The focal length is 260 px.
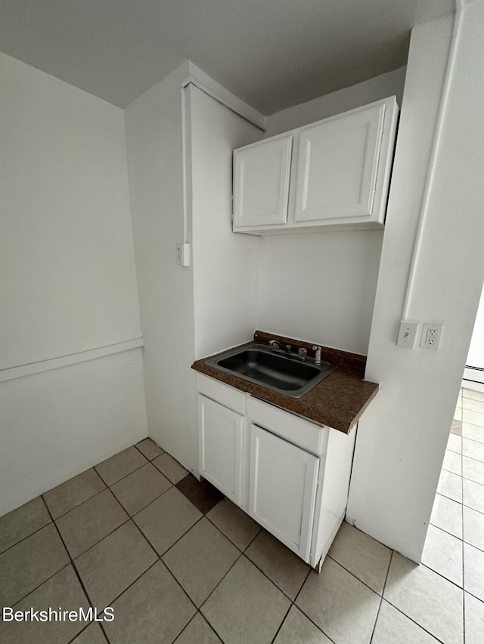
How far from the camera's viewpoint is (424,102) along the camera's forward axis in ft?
3.36

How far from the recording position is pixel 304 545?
3.91 feet

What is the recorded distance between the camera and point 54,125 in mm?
1421

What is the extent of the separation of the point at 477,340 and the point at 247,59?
3673 millimetres

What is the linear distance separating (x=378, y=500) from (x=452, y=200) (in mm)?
1476

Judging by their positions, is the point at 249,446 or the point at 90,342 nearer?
the point at 249,446

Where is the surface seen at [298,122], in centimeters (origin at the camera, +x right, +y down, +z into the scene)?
(35, -124, 161)

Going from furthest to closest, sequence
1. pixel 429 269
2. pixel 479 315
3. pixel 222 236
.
pixel 479 315
pixel 222 236
pixel 429 269

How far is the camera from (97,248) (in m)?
1.70

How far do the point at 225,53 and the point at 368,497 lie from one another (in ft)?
7.71

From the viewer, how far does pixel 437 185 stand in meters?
1.04

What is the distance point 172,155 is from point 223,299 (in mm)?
866

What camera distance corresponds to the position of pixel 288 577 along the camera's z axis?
1231 mm

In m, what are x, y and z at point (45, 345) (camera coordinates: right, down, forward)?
(-1.18, 0.14, 1.55)

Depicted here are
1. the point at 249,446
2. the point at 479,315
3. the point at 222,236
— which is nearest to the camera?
the point at 249,446

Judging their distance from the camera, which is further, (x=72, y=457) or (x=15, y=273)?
(x=72, y=457)

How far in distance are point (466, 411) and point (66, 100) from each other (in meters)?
4.13

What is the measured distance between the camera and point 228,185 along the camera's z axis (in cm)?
156

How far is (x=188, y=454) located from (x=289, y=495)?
2.78ft

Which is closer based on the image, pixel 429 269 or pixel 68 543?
pixel 429 269

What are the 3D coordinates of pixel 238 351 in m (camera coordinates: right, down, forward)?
(-0.02, 0.20, 1.75)

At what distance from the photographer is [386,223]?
1.16 m

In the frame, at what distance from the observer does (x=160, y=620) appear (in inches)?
42.2
